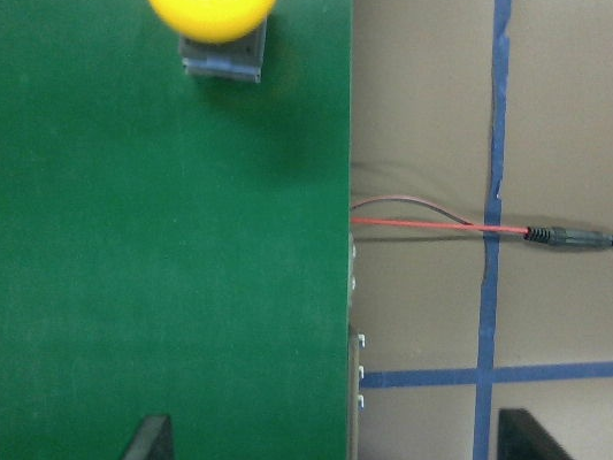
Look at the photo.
1. How far off is the spot at pixel (597, 357) from whoever took this picture?
A) 16.8 centimeters B) 32.5 centimeters
B
2. camera to the spot at pixel (420, 260) distance pls
A) 30.5 centimeters B) 63.1 centimeters C) 7.1 centimeters D) 14.7 centimeters
A
3. Note to self: check how much farther the spot at pixel (451, 56) is from the camera than the spot at pixel (41, 283).
A) 8.1 centimeters B) 2.3 centimeters C) 4.4 centimeters D) 1.3 centimeters
A
